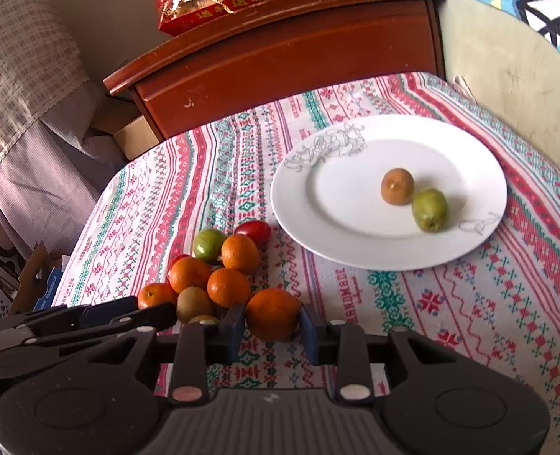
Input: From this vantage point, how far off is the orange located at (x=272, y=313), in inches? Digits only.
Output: 5.3
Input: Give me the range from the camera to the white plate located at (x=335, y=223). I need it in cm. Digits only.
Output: 21.2
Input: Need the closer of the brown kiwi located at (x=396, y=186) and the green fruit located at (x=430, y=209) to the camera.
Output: green fruit
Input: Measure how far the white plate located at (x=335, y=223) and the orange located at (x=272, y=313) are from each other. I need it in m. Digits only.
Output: 0.101
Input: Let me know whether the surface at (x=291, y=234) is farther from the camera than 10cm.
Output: Yes.
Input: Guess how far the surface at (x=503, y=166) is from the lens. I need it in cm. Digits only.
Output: 19.6
